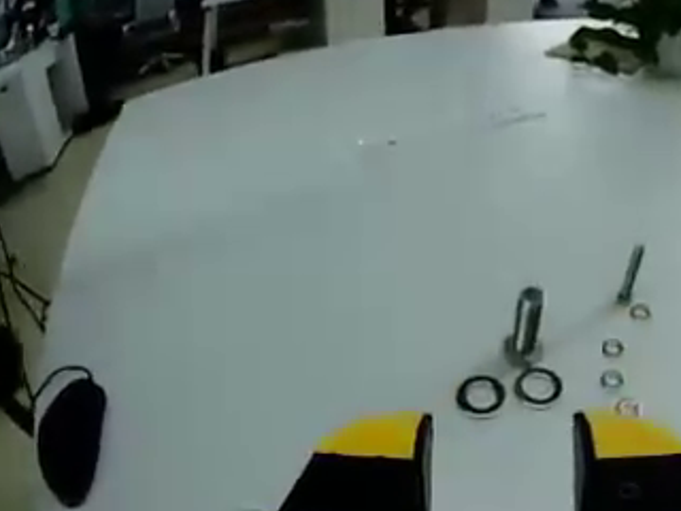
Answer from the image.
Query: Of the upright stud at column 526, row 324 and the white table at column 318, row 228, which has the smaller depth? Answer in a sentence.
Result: In the comparison between the upright stud at column 526, row 324 and the white table at column 318, row 228, the closer to the camera is the upright stud.
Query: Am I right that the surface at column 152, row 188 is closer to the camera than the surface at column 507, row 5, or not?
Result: yes
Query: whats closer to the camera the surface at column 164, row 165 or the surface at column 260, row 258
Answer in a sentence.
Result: In the comparison between the surface at column 164, row 165 and the surface at column 260, row 258, the closer to the camera is the surface at column 260, row 258.
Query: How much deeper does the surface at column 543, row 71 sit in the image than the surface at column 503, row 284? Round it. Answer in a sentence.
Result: The depth of the surface at column 543, row 71 minus the depth of the surface at column 503, row 284 comes out to 41 cm.
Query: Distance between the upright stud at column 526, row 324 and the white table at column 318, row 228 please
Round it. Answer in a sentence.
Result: Going straight from the upright stud at column 526, row 324 to the white table at column 318, row 228 covers 26 cm.
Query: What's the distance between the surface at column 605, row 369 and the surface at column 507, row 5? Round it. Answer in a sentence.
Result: A string stretched from the surface at column 605, row 369 to the surface at column 507, row 5 would measure 331 cm.
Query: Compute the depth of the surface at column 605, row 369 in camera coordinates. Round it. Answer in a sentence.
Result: The camera is separated from the surface at column 605, row 369 by 29 cm.
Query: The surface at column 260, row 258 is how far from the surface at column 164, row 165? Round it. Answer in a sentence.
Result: The distance from the surface at column 164, row 165 to the surface at column 260, row 258 is 33 cm.
